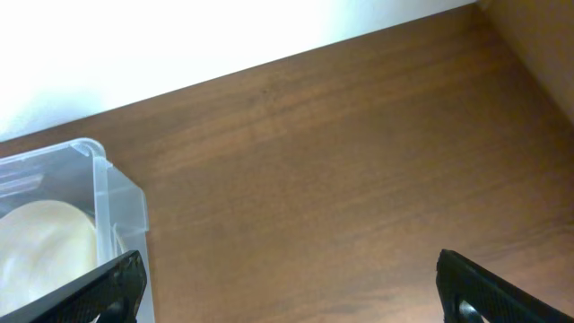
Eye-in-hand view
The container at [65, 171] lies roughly 36.8 cm from the fingertips.
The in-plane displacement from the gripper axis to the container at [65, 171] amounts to 26.7 cm left and 8.6 cm down.
